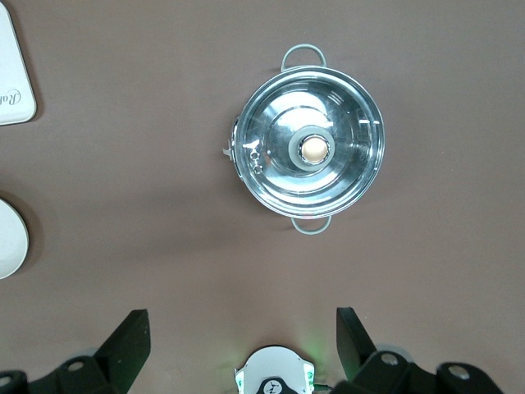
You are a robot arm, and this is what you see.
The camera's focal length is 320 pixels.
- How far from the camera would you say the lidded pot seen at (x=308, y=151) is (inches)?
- 18.1 inches
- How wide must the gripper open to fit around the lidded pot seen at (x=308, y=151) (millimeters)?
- 241 millimeters
